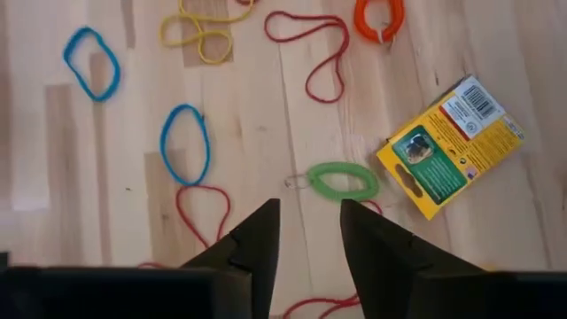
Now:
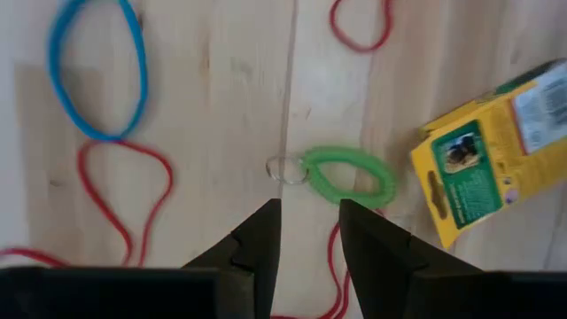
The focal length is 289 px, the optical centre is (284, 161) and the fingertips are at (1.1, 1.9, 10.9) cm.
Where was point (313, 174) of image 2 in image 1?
[316, 183]
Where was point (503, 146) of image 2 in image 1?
[448, 138]
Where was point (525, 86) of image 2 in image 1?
[448, 96]
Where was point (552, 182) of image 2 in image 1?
[501, 155]
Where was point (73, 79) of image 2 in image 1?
[171, 155]
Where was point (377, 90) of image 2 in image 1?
[347, 123]
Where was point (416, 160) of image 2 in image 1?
[383, 158]
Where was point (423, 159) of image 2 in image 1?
[388, 156]
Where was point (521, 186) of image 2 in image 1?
[475, 163]
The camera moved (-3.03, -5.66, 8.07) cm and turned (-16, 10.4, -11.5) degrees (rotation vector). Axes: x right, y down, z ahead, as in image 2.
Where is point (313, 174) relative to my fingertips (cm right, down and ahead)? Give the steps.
Match in image 1: (316, 183)
Lens distortion: small
Without the rotation = (316, 183) rotated by (16, -10.4, 11.5) degrees = (267, 103)
Disparity in y = 103 − 174 = -71 px
Pixels from centre = 103 − 161 = -58 px
Depth = (focal length × move down − pixels from centre × move ahead) ÷ disparity = (289 × (-5.66) − (-58) × 8.07) ÷ (-71) = (-1635.74 − (-468.06)) ÷ (-71) = -1167.68 ÷ (-71) = 16.4 cm
Right of the camera = (x − centre x) × depth ÷ focal length = (313 − 284) × 16.4 ÷ 289 = 1.6 cm
Down from the camera = (y − centre y) × depth ÷ focal length = (174 − 161) × 16.4 ÷ 289 = 0.7 cm
From the fingertips = (right, down, depth) − fingertips = (1.6, 0.7, 16.4) − (1.1, 1.9, 10.9) = (0.5, -1.2, 5.5) cm
Between the fingers? no
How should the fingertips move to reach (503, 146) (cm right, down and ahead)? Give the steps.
Match in image 1: (448, 138)
Lens distortion: small
Without the rotation = (448, 138) rotated by (16, -10.4, 11.5) degrees = (399, 87)
Disparity in x = 399 − 503 = -104 px
Pixels from centre = 399 − 284 = 115 px
Depth = (focal length × move right − pixels from centre × move ahead) ÷ disparity = (289 × (-3.03) − 115 × 8.07) ÷ (-104) = (-875.67 − 928.05) ÷ (-104) = -1803.72 ÷ (-104) = 17.3 cm
Right of the camera ≈ 13.3 cm
Down from the camera ≈ -0.9 cm
From the fingertips = (right, down, depth) − fingertips = (13.3, -0.9, 17.3) − (1.1, 1.9, 10.9) = (12.2, -2.8, 6.4) cm
Between the fingers? no
